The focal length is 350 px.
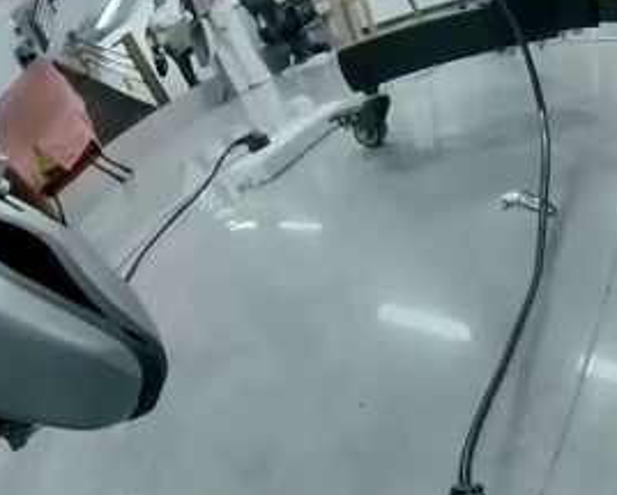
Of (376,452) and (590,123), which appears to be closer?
(376,452)

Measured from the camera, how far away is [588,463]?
0.269 ft

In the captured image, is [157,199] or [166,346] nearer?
[166,346]

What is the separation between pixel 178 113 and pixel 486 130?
4118 millimetres

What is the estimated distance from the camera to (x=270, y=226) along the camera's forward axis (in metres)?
0.391

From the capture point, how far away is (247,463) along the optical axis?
6.70 inches

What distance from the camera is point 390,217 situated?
0.288m

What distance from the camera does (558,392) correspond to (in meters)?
0.110

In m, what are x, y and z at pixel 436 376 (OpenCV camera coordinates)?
(0.058, 0.060, 0.150)

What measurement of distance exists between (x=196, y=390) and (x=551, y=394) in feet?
0.741

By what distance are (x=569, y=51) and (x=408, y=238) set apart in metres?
0.622

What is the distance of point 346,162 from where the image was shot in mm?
442

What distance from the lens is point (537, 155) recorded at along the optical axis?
267 mm

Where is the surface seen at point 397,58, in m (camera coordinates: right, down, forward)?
(0.082, -0.209, 0.374)

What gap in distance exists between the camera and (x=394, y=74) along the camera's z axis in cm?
38.3

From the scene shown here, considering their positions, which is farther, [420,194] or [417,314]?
[420,194]

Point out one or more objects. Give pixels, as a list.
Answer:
- cable [535, 284]

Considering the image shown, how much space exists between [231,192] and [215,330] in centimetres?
33.3
